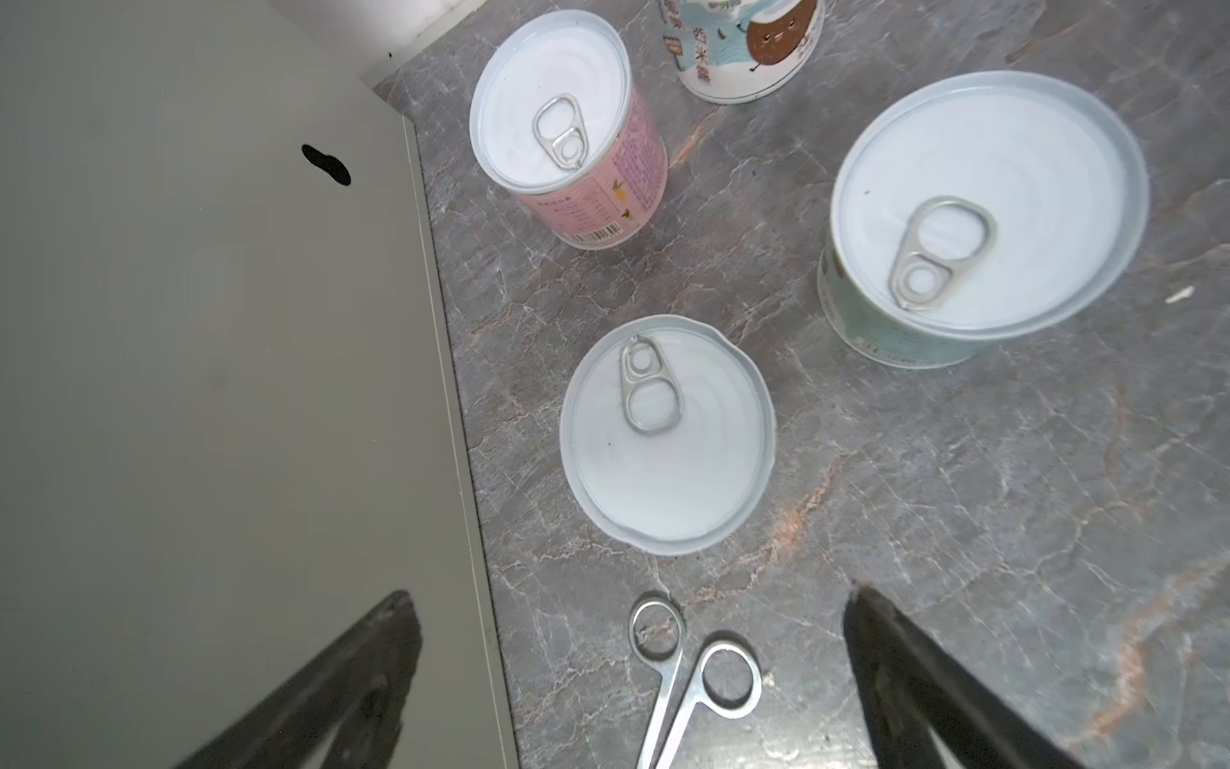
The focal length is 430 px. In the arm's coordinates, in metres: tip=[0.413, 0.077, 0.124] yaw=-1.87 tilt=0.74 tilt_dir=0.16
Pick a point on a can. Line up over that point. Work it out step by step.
Can: pixel (665, 433)
Going straight down, the gripper lands at: (684, 564)
Offset right in the image ≈ -0.006 m
Offset up in the image ≈ 0.040 m
Image right, in the arm's axes = (cos(yaw), sin(yaw)) = (cos(-1.87), sin(-1.87)) = (-0.295, -0.956)
Image up, in the arm's axes = (-sin(yaw), cos(yaw)) = (0.956, -0.295)
Move = offset right × image right + offset up × image up = -0.006 × (-0.295, -0.956) + 0.040 × (0.956, -0.295) = (0.040, -0.006) m
New position = tip + move = (0.413, 0.077) + (0.040, -0.006) = (0.453, 0.071) m
Length of the move = √(0.040² + (-0.006)²) = 0.040 m
Lined up already (within 0.02 m)? 0.040 ≥ 0.02, so no
